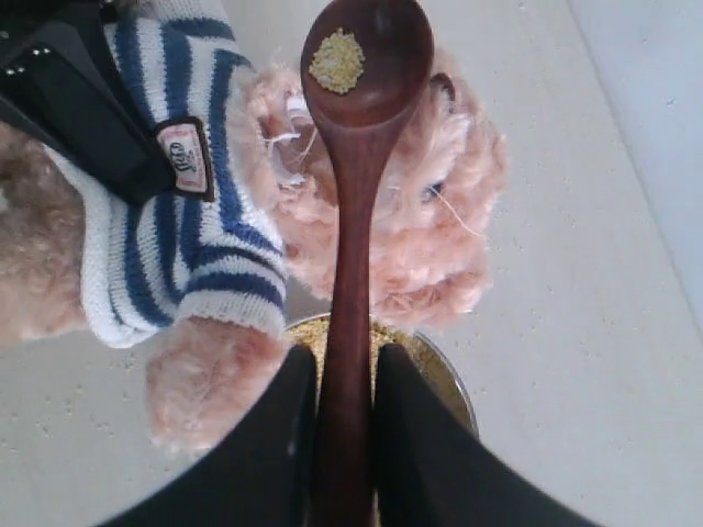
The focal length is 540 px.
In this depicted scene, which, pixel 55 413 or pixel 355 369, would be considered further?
pixel 55 413

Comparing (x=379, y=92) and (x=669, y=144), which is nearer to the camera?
(x=379, y=92)

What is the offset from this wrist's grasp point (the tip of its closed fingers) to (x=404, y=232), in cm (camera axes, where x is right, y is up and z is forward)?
(2.1, 3.5, 8.0)

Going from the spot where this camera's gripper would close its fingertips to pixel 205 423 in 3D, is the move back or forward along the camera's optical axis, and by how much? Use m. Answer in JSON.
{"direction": "forward", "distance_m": 0.052}

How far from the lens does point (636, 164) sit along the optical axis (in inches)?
17.69

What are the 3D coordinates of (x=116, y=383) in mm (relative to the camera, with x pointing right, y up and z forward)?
(-118, -73, 279)

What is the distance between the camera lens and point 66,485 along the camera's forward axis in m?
0.261

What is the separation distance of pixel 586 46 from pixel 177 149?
15.34 inches

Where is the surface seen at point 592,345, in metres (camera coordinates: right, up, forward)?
(0.175, -0.075, 0.392)

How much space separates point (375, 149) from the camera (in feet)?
0.420

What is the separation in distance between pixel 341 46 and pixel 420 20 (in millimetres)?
21

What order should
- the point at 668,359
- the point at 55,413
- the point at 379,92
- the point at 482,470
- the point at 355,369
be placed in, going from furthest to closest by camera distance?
1. the point at 668,359
2. the point at 55,413
3. the point at 379,92
4. the point at 355,369
5. the point at 482,470

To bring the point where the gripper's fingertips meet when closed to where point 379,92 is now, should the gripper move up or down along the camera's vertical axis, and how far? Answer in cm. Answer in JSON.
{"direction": "up", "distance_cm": 6.8}

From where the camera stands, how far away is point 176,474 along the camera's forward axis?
278 millimetres

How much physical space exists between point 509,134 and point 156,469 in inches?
12.67

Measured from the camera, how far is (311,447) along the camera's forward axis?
3.54 inches

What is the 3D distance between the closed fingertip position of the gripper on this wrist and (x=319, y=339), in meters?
0.151

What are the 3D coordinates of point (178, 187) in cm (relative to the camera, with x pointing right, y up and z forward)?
(-6.7, 2.1, 21.2)

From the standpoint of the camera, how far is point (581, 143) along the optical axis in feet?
1.424

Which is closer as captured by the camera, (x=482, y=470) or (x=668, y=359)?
(x=482, y=470)

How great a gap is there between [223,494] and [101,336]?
168 millimetres

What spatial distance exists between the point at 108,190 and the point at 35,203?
2.5cm

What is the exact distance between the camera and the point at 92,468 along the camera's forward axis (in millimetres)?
266

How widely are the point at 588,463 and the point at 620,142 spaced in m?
0.253

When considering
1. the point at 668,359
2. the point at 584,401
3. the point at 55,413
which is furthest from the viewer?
the point at 668,359

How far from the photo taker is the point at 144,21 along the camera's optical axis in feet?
0.658

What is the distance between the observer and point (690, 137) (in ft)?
1.329
